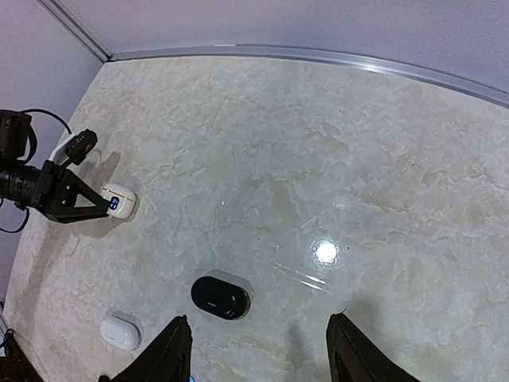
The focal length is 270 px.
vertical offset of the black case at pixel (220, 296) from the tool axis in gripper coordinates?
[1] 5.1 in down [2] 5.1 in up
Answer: 1
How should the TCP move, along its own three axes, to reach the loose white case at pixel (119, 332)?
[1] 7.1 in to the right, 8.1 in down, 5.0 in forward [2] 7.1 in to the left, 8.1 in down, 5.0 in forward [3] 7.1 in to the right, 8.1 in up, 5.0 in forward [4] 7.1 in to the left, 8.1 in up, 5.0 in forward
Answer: 2
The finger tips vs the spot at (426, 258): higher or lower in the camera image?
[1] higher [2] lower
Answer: 2
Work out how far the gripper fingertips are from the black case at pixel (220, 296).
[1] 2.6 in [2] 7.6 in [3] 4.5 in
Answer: 2
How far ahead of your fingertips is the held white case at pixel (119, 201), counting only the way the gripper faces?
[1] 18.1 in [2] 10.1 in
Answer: 2
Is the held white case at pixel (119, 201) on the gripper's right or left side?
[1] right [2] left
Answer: 2
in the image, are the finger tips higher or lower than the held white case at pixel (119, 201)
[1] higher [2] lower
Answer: 2
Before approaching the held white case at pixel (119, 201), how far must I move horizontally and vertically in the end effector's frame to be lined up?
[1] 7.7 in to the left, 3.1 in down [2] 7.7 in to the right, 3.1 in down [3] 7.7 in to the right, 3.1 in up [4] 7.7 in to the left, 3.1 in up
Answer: 1
